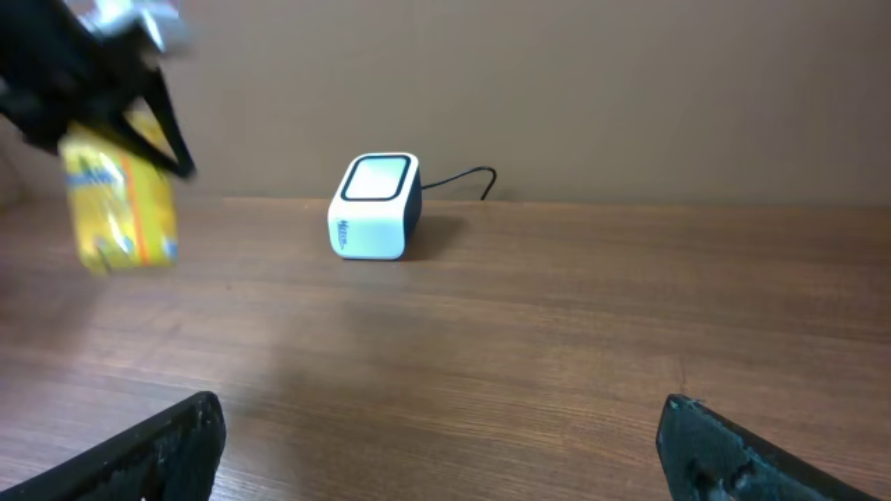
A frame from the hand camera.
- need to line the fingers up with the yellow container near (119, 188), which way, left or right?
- Left.
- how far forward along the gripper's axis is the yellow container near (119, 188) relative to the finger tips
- 8.0 in.
